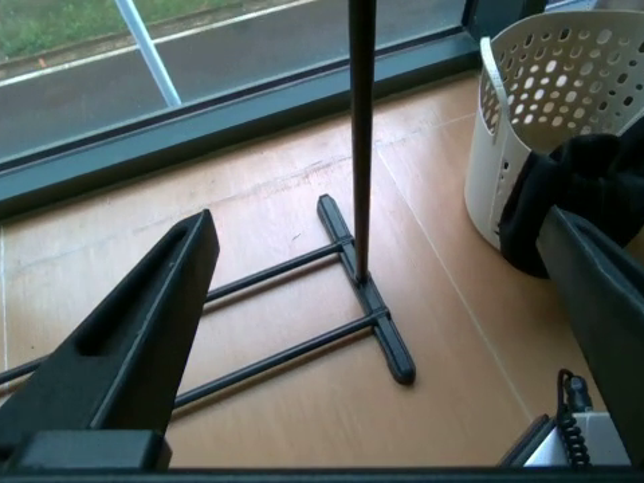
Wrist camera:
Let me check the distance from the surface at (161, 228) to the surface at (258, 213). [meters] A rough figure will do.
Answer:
0.21 m
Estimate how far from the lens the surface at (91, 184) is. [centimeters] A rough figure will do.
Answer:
101 cm
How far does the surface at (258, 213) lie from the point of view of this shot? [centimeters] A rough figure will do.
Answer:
96 cm
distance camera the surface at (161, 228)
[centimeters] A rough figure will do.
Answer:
96 cm
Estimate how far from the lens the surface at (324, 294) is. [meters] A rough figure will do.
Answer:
0.86 m
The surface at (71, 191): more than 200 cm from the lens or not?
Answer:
no
